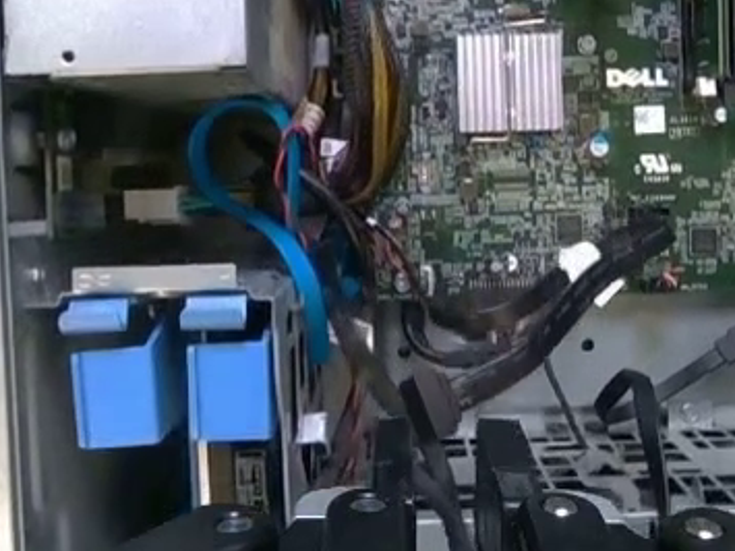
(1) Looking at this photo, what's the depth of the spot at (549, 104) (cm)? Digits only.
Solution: 33
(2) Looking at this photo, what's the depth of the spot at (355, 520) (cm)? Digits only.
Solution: 11
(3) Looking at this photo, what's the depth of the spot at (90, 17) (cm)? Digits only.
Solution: 20
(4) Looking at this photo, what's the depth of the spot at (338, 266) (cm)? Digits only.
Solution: 27
